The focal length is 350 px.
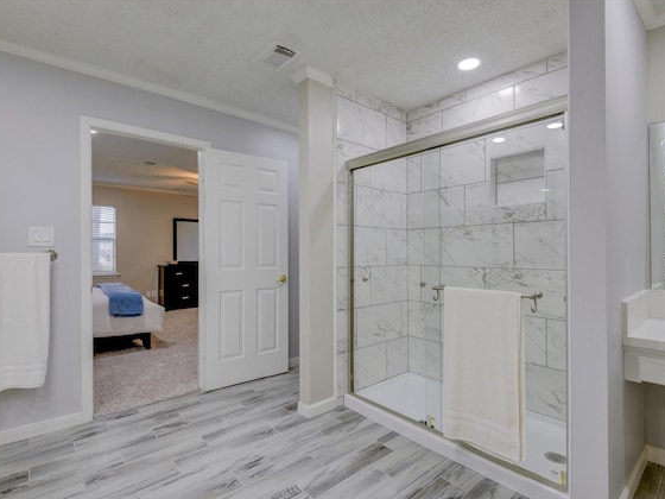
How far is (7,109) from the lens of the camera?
7.27ft

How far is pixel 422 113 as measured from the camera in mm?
3225

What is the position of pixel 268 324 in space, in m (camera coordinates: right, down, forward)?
(-0.62, 0.73, 3.38)

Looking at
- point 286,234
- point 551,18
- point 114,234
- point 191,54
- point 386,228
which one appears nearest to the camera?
point 551,18

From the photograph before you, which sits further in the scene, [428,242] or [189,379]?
[189,379]

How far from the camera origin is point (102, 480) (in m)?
1.85

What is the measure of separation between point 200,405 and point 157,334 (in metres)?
2.86

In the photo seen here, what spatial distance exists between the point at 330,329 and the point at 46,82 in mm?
2632

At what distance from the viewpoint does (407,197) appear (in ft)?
8.89

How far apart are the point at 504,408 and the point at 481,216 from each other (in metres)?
1.21

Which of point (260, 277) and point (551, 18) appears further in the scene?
point (260, 277)

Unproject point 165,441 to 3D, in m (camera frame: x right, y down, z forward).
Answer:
(-1.08, 1.24, 2.24)

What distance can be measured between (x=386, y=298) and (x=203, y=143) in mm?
2078

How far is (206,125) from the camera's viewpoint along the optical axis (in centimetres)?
310

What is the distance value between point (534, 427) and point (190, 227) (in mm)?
7465

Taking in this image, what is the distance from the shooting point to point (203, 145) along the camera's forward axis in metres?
3.05

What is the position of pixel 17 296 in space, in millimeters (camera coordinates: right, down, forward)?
(-1982, 295, 2179)

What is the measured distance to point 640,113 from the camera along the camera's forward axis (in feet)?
6.08

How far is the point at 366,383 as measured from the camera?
2.80 m

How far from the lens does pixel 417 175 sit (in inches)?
101

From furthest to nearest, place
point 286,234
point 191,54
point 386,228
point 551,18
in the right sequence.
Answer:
point 286,234 > point 386,228 > point 191,54 > point 551,18

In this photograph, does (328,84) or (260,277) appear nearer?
(328,84)

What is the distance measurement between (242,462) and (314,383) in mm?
736
